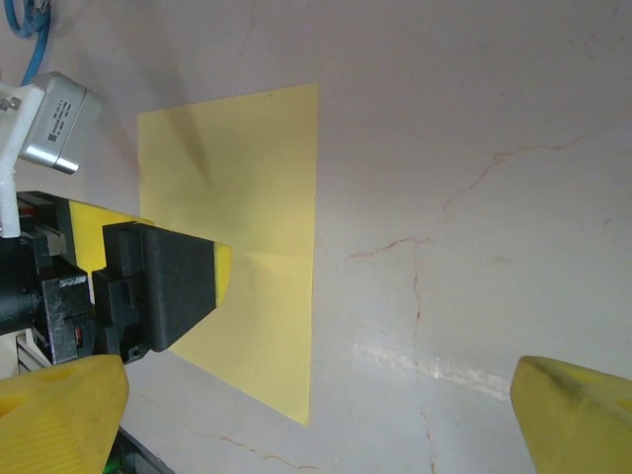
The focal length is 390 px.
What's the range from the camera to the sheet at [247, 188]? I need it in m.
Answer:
0.244 meters
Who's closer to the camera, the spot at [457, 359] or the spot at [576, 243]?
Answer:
the spot at [576, 243]
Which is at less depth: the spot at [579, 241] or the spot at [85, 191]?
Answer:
the spot at [579, 241]
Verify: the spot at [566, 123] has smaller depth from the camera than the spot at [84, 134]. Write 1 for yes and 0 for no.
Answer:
1
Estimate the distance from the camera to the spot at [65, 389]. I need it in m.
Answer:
0.074 meters
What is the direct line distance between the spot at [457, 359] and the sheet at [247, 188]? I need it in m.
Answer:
0.154 meters
